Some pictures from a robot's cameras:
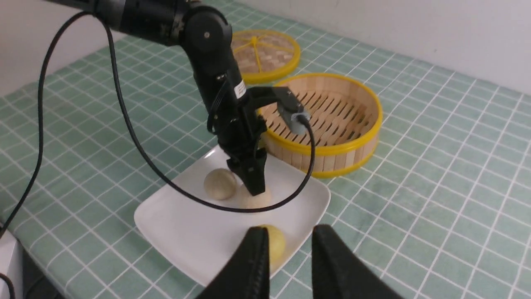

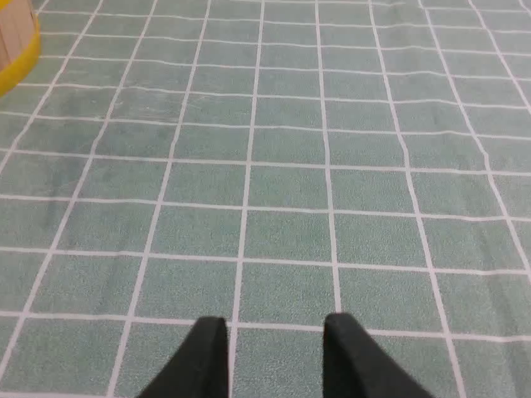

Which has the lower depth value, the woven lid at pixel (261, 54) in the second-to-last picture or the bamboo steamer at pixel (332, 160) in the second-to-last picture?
the bamboo steamer
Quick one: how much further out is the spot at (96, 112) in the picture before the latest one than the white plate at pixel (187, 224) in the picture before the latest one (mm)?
about 240 mm
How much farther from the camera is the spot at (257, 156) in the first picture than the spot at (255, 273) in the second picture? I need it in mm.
236 mm
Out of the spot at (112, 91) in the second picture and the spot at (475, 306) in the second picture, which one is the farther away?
the spot at (112, 91) in the second picture
